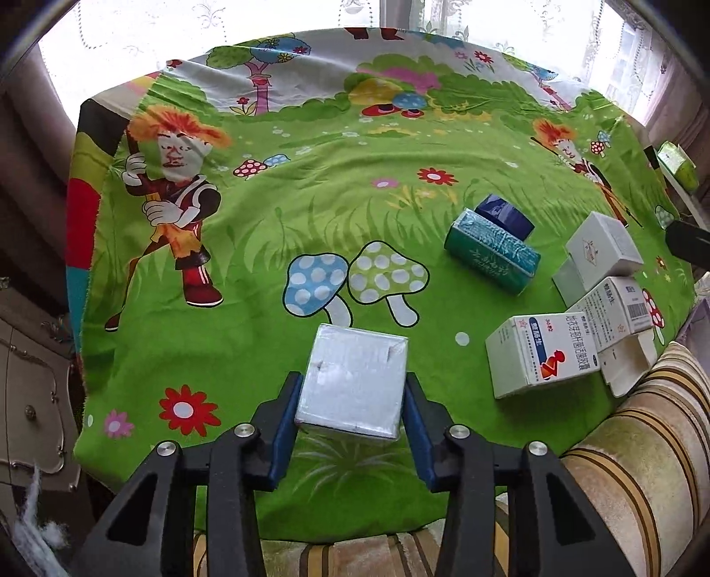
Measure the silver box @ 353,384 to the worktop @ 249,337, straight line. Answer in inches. The distance is about 3.3 in.
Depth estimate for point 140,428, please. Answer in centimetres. 11.0 cm.
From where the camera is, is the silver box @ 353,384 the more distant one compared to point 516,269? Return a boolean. false
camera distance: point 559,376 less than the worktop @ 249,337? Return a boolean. true
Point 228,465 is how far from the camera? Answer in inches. About 2.4 in from the camera.
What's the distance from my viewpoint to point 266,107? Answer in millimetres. 292 mm, roughly.
